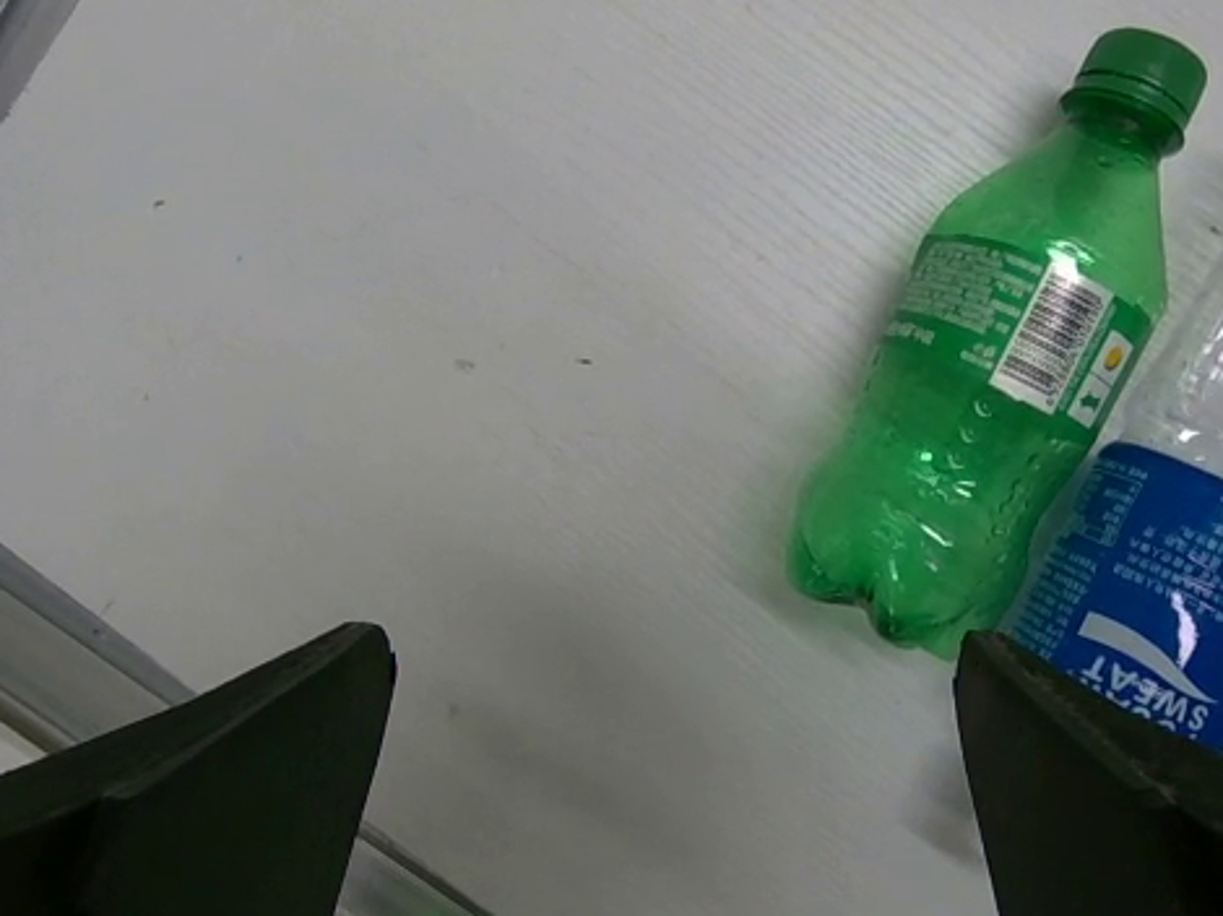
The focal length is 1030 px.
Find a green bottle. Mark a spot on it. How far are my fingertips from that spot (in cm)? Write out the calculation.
Where the fingertips would meet: pixel (667, 650), depth ≈ 14.9 cm
Green bottle: pixel (1031, 297), depth ≈ 23.0 cm
Forward = object depth - fingertip depth = 23.0 - 14.9 = 8.1 cm
Right of the fingertips ≈ 7.9 cm
Down from the fingertips ≈ -7.0 cm
Straight-line distance = sqrt(forward^2 + right^2 + down^2) = sqrt(8.1^2 + 7.9^2 + (-7.0)^2) = 13.3 cm
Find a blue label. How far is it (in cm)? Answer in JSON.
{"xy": [1177, 597], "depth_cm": 24.1}
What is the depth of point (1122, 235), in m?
0.236
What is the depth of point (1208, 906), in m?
0.074
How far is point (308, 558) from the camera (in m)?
0.311
